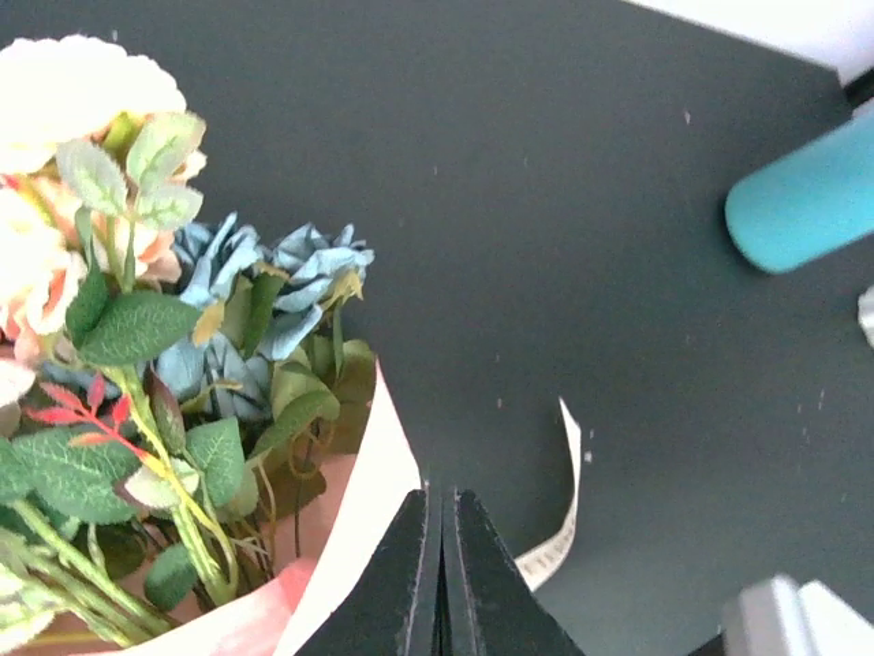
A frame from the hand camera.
- Tell me the horizontal and vertical moves to align the end effector with the stem at pixel [159, 625]. Reply in plain English.
- To aim the arm at the stem at pixel [159, 625], jog it 11.5 centimetres to the left and 12.8 centimetres down.
- How much more must the gripper move forward for its fingers to be level with the stem at pixel [159, 625]? Reply in plain English.
- Along the tool axis, the stem at pixel [159, 625] sits beyond the tool tip by 6.8 centimetres.
